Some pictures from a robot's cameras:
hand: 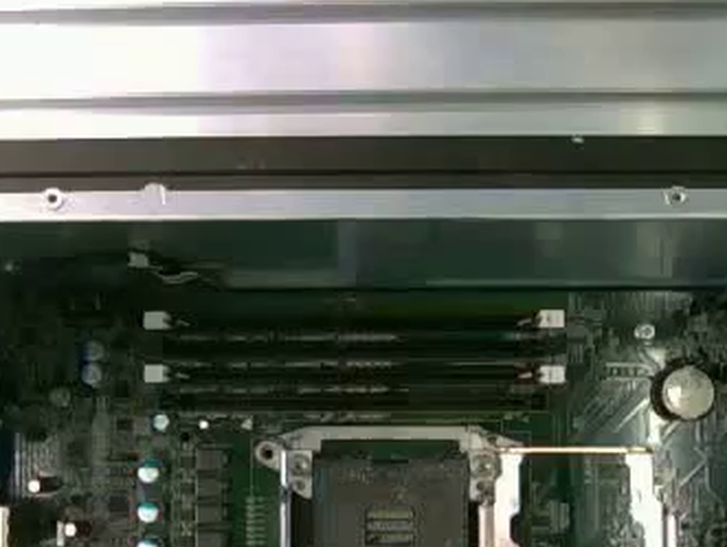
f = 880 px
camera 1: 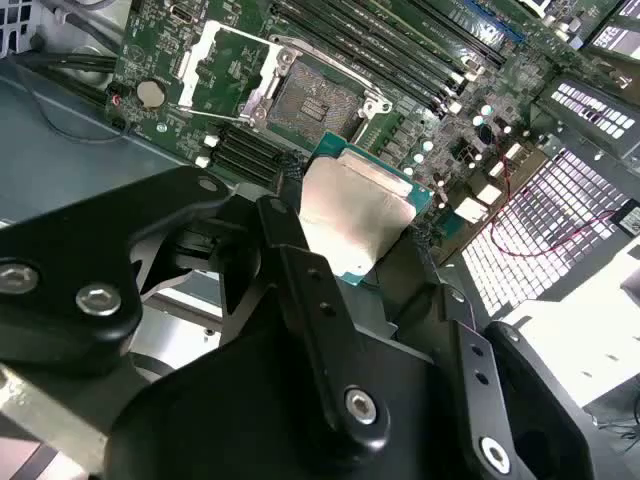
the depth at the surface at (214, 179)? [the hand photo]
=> 19.4 centimeters
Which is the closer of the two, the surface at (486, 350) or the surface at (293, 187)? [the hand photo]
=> the surface at (293, 187)
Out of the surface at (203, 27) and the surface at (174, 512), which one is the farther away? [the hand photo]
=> the surface at (203, 27)
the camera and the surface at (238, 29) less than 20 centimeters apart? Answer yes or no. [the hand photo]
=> no
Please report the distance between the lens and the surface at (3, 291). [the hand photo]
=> 29.8 centimeters
